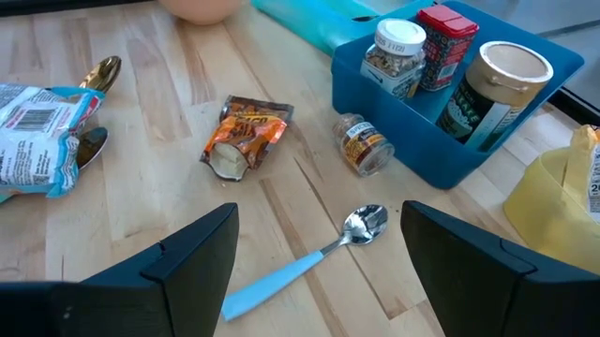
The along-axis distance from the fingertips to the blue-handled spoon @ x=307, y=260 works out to 10.3cm.
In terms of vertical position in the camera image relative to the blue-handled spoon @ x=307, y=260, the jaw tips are further up.
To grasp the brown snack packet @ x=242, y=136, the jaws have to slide left.
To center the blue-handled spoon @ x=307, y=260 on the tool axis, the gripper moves 0.4cm left and 9.9cm down.
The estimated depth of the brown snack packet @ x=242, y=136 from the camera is 29.0cm.
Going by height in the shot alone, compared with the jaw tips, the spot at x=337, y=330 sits lower.
